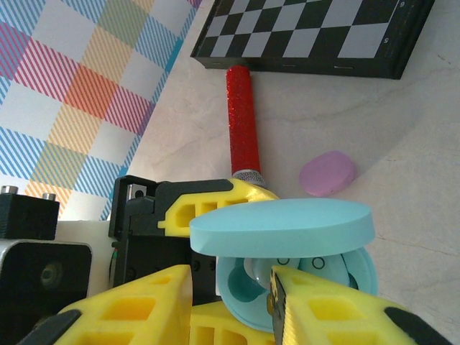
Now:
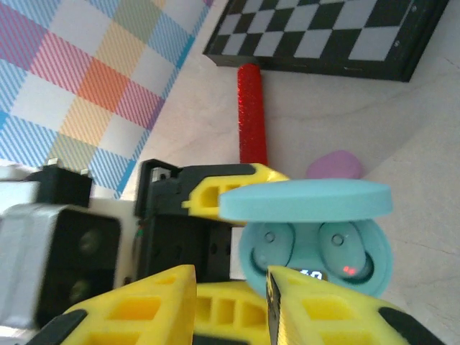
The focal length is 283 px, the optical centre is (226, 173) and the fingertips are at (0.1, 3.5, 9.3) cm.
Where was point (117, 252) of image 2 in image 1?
[89, 277]
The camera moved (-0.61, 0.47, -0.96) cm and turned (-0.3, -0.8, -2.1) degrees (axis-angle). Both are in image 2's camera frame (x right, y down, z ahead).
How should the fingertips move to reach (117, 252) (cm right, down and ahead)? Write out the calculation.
Same point in image 1: (89, 277)
Lens distortion: small
Corrected for the turn = (89, 277) rotated by (0.3, 0.8, 2.1) degrees = (90, 270)
Parallax in x = 90 - 117 = -27 px
Pixels from centre = 90 - 226 = -136 px
Depth = (focal length * move right - pixels from centre * move ahead) / parallax = (283 * (-0.61) - (-136) * (-0.96)) / (-27) = (-172.63 - 130.56) / (-27) = -303.19 / (-27) = 11.2 cm
Right of the camera = (x - centre x) * depth / focal length = (117 - 226) * 11.2 / 283 = -4.3 cm
Down from the camera = (y - centre y) * depth / focal length = (252 - 173) * 11.2 / 283 = 3.1 cm
Offset = (right, down, depth) - fingertips = (-4.3, 3.1, 11.2) - (0.1, 3.5, 9.3) = (-4.4, -0.4, 1.9) cm
Is that point where the fingertips would close? no
